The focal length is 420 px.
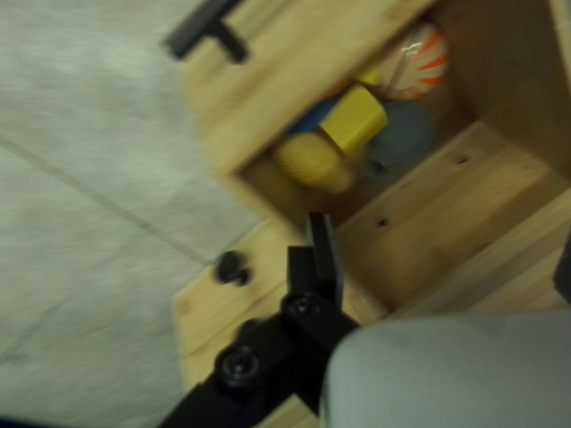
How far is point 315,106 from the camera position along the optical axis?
28.7cm

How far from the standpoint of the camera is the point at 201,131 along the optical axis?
203 millimetres

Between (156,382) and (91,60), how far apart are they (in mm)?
384

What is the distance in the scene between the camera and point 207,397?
91mm

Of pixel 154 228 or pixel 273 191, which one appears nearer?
pixel 273 191

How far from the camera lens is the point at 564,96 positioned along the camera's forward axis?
0.698 ft

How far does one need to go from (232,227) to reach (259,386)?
0.985 ft

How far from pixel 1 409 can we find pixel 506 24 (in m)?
0.571

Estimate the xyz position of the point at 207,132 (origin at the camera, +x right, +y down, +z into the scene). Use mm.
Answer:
(-37, -39, 199)

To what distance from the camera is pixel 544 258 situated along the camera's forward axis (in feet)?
0.859

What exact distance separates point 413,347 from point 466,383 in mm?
10

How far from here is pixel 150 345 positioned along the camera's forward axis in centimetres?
45.8

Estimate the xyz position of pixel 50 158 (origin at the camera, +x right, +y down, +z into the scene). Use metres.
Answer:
(-0.169, -0.040, 0.300)

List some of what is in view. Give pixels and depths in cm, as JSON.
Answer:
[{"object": "drawer", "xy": [537, 56], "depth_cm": 20.8}]

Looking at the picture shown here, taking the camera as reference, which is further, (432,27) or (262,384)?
(432,27)

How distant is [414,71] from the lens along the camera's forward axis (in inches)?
10.97

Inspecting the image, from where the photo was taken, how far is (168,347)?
0.470 metres
